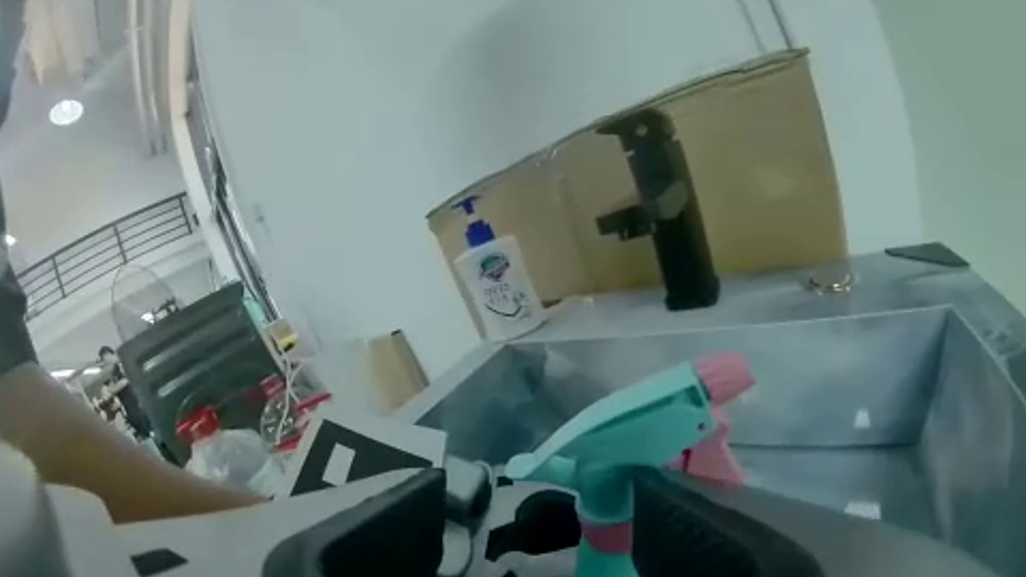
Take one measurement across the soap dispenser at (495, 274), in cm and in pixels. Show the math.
Real size: about 17.0 cm
Edges: (460, 201), (523, 332)
Apparent size = sqrt((523 - 460)^2 + (332 - 201)^2) = 145 px
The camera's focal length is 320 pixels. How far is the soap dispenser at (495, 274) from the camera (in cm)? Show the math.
Depth = focal length * real size / apparent size = 320 * 17.0 / 145 = 37.5 cm
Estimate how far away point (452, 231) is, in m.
0.573
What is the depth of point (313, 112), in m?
0.669
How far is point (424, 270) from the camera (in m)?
0.686
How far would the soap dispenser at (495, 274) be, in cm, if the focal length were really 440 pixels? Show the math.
Depth = focal length * real size / apparent size = 440 * 17.0 / 145 = 51.6 cm
